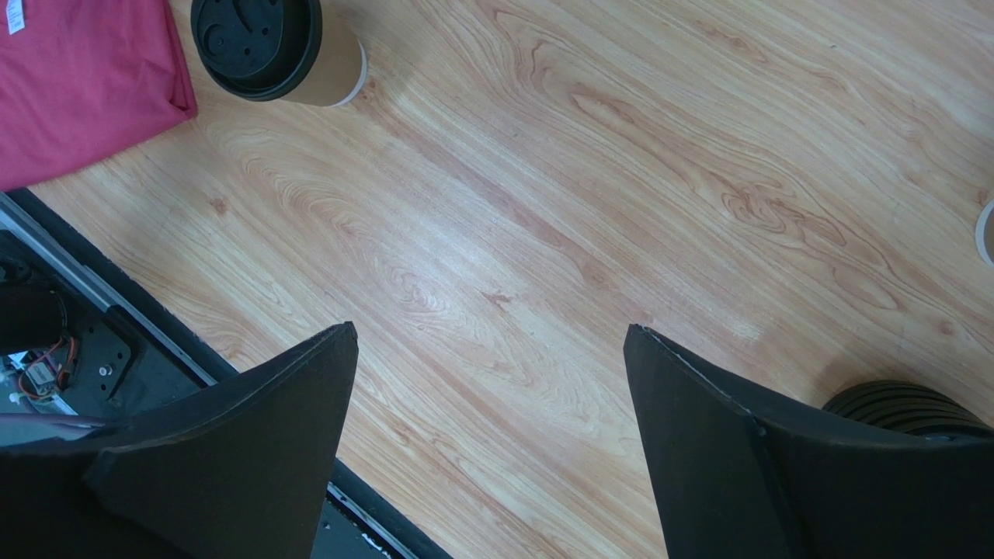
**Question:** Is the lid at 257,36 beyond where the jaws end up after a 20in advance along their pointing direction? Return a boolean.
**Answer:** false

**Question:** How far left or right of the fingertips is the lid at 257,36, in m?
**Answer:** left 0.141m

